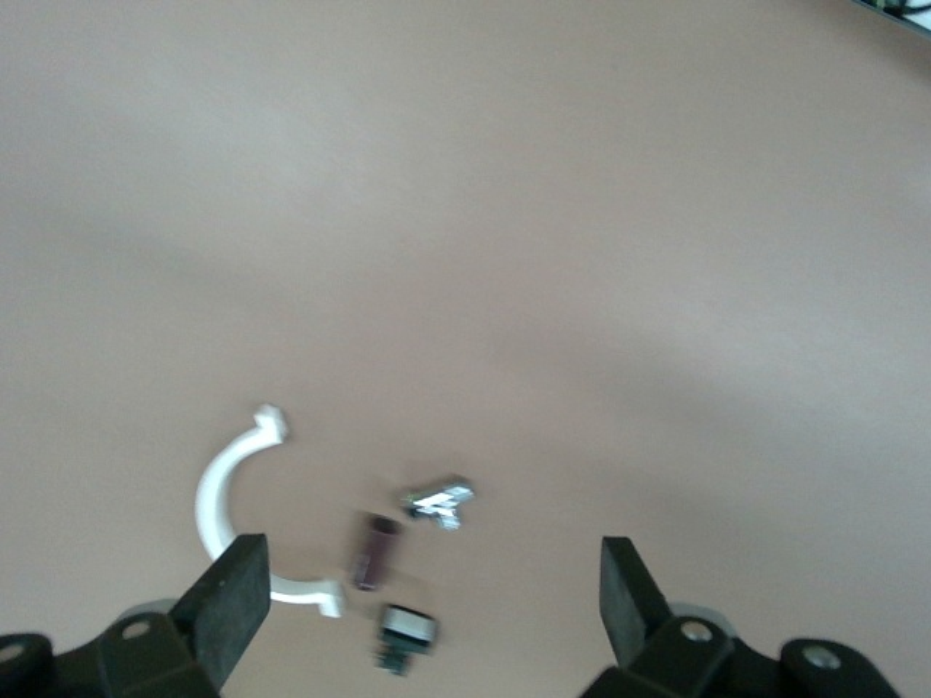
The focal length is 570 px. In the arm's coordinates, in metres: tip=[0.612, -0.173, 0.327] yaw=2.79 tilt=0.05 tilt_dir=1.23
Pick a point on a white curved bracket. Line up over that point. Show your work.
White curved bracket: at (211, 509)
Going straight down, the gripper lands at: (458, 372)
Gap right in the image: about -0.222 m
Gap up in the image: about -0.118 m
Image right, in the arm's axes = (cos(yaw), sin(yaw)) = (cos(2.79), sin(2.79)) = (-0.939, 0.344)
Image up, in the arm's axes = (-sin(yaw), cos(yaw)) = (-0.344, -0.939)
Move = gap right * image right + gap up * image up = -0.222 * (-0.939, 0.344) + (-0.118) * (-0.344, -0.939) = (0.249, 0.034) m
New position = tip + move = (0.612, -0.173) + (0.249, 0.034) = (0.861, -0.139) m
Length of the move = sqrt(0.249^2 + 0.034^2) = 0.251 m
Lined up to begin with (within 0.02 m)? 0.251 >= 0.02, so no
